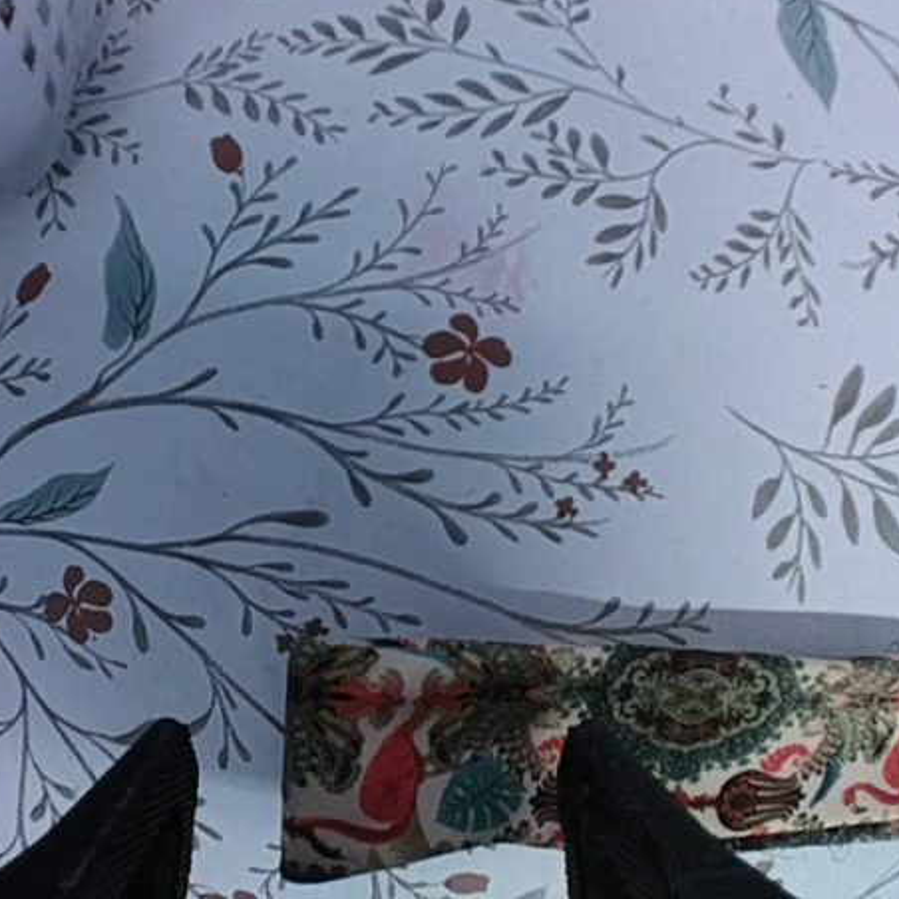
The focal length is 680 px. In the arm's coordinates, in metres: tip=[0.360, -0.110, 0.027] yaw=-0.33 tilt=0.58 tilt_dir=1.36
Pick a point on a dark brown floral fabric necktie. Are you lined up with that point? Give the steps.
Dark brown floral fabric necktie: pixel (424, 748)
Spot straight below the gripper: (378, 754)
Gap right in the image ≈ 0.008 m
Gap up in the image ≈ -0.001 m
Image right, in the arm's axes = (cos(yaw), sin(yaw)) = (cos(-0.33), sin(-0.33)) = (0.946, -0.324)
Image up, in the arm's axes = (-sin(yaw), cos(yaw)) = (0.324, 0.946)
Move = gap right · image right + gap up · image up = 0.008 · (0.946, -0.324) + (-0.001) · (0.324, 0.946) = (0.007, -0.004) m
Goal = tip + move = (0.360, -0.110) + (0.007, -0.004) = (0.367, -0.114) m
Length of the move = √(0.007² + (-0.004)²) = 0.008 m
Lined up (within 0.02 m)? 0.008 < 0.02, so yes
